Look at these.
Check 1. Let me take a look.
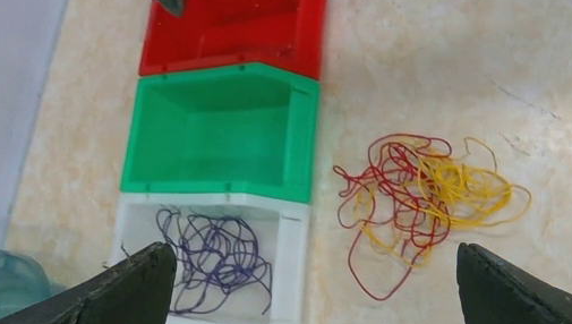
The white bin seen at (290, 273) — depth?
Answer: From where the picture was taken, the white bin seen at (290, 273) is about 0.430 m away.
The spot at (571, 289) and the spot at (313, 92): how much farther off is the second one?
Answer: Depth-wise, the spot at (313, 92) exceeds the spot at (571, 289) by 0.110 m.
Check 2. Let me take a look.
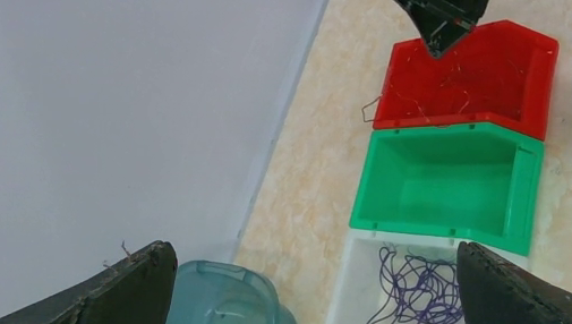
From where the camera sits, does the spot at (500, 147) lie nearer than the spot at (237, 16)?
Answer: Yes
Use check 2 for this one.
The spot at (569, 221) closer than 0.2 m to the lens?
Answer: No
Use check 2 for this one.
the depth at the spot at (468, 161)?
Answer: Measured from the camera, the spot at (468, 161) is 0.554 m away.
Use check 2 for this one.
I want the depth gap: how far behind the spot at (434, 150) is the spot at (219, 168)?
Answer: The extra depth of the spot at (219, 168) over the spot at (434, 150) is 0.222 m.
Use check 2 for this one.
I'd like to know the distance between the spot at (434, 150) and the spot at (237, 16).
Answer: From the spot at (434, 150) to the spot at (237, 16) it is 0.397 m.
